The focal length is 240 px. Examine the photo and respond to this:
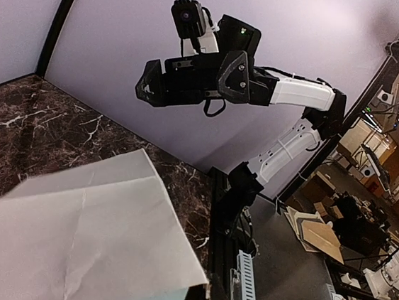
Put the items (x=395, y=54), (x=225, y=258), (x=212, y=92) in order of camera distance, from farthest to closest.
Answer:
(x=395, y=54), (x=225, y=258), (x=212, y=92)

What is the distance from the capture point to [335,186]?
346.2cm

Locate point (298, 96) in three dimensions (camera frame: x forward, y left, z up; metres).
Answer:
(0.456, -0.200, 0.108)

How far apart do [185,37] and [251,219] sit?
1.907ft

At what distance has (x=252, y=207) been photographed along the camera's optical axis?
2.564ft

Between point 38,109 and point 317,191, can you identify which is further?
point 317,191

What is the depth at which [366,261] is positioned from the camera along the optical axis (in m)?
2.80

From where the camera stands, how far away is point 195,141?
32.21 inches

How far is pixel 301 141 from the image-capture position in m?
0.55

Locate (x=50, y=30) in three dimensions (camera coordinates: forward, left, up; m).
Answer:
(0.654, 0.506, 0.406)

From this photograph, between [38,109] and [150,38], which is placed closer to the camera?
[38,109]

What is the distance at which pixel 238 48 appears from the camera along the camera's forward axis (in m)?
0.36

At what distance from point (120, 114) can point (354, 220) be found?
11.047 ft

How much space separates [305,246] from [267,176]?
14.75 inches

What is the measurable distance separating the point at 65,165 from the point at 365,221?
3618 mm

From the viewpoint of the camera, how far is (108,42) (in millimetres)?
695

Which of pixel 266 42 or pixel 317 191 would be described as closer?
pixel 266 42

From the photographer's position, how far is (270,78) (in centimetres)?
40.9

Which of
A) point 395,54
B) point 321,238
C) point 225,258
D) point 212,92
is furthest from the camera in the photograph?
point 321,238

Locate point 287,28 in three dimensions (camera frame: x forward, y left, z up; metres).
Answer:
(0.637, -0.263, 0.363)

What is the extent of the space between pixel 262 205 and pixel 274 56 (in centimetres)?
50.2

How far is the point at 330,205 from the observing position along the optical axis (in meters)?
3.25

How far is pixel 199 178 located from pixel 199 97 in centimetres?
45.3
